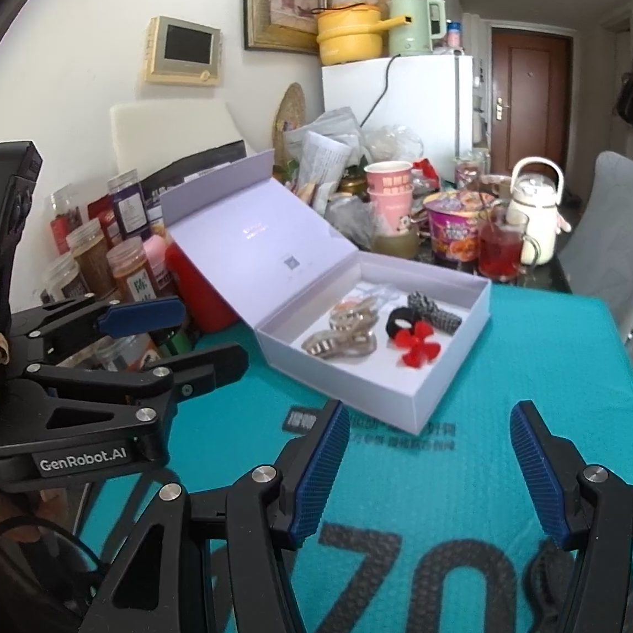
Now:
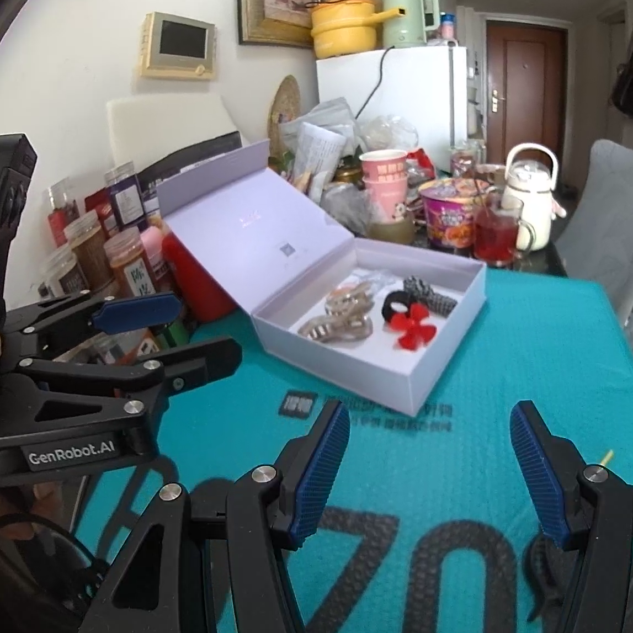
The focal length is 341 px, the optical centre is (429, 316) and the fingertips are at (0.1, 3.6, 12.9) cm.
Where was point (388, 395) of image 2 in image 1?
[392, 414]
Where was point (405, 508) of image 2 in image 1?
[408, 526]
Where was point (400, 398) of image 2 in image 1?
[404, 416]
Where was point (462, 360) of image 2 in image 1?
[465, 378]
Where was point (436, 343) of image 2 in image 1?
[441, 361]
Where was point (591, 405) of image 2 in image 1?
[593, 424]
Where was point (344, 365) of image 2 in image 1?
[347, 382]
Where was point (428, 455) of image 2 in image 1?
[431, 473]
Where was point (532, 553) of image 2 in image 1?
[532, 572]
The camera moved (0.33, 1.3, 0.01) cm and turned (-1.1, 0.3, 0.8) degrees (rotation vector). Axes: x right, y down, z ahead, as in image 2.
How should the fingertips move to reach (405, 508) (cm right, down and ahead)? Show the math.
Same point in image 1: (408, 526)
Lens distortion: too large to triangulate
Depth by eye ≈ 24.8 cm
Right of the camera ≈ -2.0 cm
Down from the camera ≈ 15.8 cm
Offset = (right, down, depth) − fingertips = (-2.0, 15.8, 24.8) − (0.1, 3.6, 12.9) = (-2.1, 12.2, 11.9) cm
Between the fingers? no
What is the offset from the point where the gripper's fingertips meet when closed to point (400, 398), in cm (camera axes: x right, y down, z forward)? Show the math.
Same point in image 1: (404, 416)
Lens distortion: too large to triangulate
Depth by eye ≈ 31.8 cm
Right of the camera ≈ -2.8 cm
Down from the camera ≈ 7.8 cm
Offset = (right, down, depth) − fingertips = (-2.8, 7.8, 31.8) − (0.1, 3.6, 12.9) = (-2.9, 4.2, 18.9) cm
Between the fingers? no
